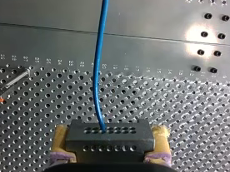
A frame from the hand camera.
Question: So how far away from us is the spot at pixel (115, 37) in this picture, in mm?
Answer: 442 mm

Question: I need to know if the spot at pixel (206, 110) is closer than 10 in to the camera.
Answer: no

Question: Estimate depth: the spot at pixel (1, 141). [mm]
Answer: 484 mm

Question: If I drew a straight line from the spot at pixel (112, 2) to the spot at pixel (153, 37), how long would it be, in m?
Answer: 0.091 m

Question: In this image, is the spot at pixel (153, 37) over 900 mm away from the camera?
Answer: no

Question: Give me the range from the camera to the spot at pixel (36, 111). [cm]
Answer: 47.1 cm

